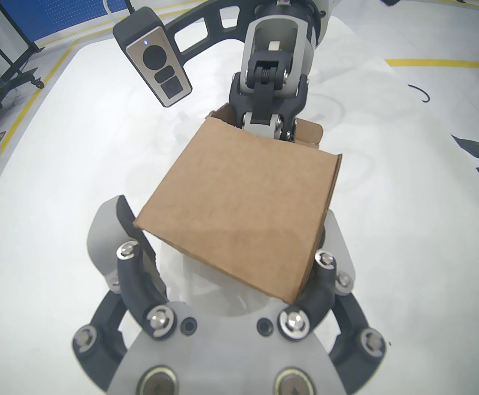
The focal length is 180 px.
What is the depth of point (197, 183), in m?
0.092
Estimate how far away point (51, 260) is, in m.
0.161
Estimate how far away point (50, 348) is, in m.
0.125
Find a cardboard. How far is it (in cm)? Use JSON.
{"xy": [241, 202], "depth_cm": 8.7}
